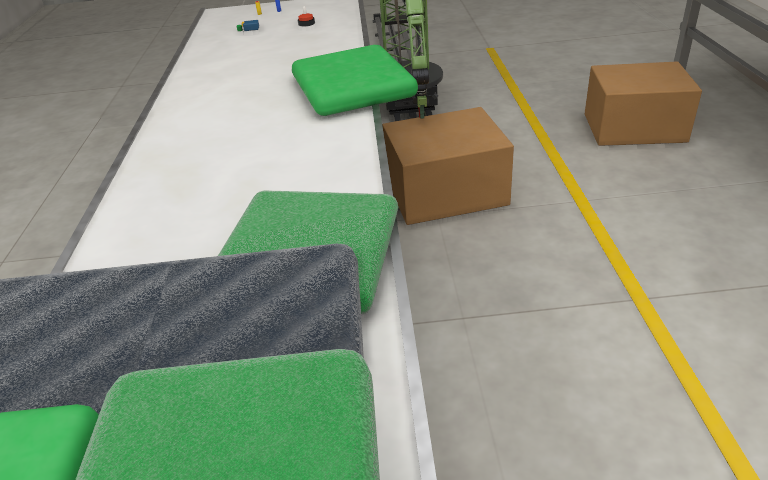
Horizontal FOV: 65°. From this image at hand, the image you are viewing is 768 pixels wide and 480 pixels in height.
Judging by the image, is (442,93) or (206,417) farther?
(442,93)

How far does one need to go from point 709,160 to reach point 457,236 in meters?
1.648

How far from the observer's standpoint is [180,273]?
1560mm

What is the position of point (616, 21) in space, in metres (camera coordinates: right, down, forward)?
(2.132, -2.004, 5.534)

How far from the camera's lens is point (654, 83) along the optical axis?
11.960ft

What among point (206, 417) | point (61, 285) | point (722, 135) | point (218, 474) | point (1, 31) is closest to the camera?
point (218, 474)

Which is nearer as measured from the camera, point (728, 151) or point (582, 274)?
point (582, 274)

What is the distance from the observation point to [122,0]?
7.476 m

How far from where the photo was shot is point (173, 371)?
100.9 centimetres

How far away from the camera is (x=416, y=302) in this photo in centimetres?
280.5

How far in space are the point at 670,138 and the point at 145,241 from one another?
3.174 m

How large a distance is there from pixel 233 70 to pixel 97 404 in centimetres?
214.3

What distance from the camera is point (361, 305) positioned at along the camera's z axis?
1.528 meters

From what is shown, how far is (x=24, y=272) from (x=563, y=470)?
2.852 metres

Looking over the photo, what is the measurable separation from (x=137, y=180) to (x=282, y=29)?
1625 millimetres

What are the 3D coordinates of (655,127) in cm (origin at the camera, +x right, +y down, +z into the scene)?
(166.0, -68.8, 369.0)

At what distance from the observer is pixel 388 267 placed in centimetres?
171.6

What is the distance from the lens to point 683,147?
370.4 centimetres

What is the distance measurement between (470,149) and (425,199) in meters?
0.350

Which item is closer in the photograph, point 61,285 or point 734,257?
point 61,285

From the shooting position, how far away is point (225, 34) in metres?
3.476

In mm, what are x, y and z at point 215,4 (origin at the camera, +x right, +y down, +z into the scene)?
(-1958, -2736, 7011)

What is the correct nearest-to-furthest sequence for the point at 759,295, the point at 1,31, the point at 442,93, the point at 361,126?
the point at 361,126 → the point at 759,295 → the point at 442,93 → the point at 1,31
